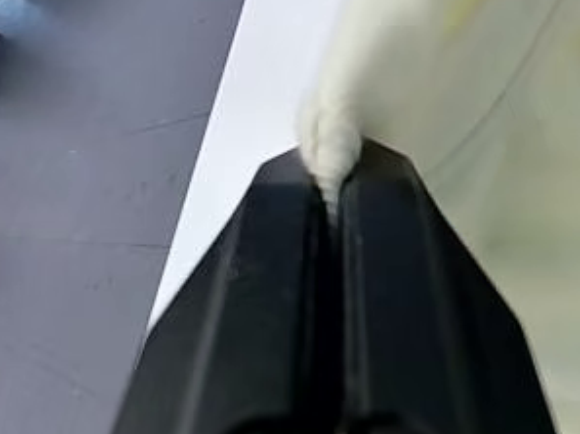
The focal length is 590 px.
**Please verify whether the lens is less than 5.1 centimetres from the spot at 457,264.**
no

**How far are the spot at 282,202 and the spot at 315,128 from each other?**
1.4 centimetres

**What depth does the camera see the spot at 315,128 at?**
Roughly 8.0 centimetres.

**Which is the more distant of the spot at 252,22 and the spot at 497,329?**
Probably the spot at 252,22.

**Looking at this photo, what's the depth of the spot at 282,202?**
It's roughly 7.1 centimetres from the lens.

